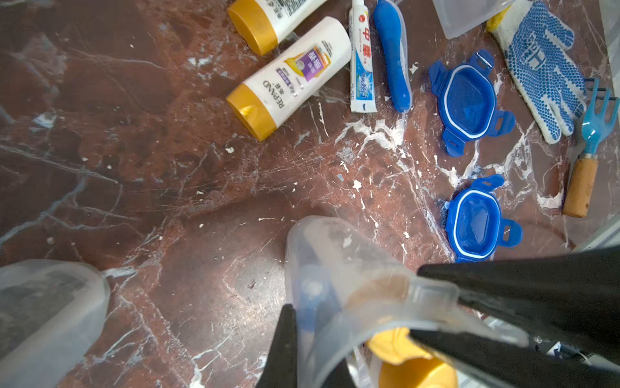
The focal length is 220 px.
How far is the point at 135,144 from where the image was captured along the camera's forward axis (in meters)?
0.17

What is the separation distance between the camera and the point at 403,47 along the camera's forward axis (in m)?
0.22

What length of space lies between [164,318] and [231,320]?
0.05 metres

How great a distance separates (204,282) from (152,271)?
0.133 feet

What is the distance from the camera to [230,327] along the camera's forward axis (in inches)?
7.57

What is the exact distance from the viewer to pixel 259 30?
0.17m

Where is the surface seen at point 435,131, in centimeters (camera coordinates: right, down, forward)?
(15.1, -6.9, 25.7)

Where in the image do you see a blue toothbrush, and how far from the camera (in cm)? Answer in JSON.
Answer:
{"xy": [392, 57], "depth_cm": 22.4}

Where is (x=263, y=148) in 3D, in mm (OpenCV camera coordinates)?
(-40, -39, 199)

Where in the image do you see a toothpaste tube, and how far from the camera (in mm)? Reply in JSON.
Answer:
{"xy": [362, 64], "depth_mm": 213}

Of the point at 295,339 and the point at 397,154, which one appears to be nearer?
the point at 295,339

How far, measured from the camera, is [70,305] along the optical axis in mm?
127

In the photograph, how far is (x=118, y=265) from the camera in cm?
16.8

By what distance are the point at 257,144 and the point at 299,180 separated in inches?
1.95

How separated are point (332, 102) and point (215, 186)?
13.5 centimetres

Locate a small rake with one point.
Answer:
(590, 148)

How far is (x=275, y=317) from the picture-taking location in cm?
20.4

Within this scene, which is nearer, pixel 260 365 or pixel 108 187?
pixel 108 187

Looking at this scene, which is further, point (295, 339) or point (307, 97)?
point (307, 97)

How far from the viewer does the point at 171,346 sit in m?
0.18
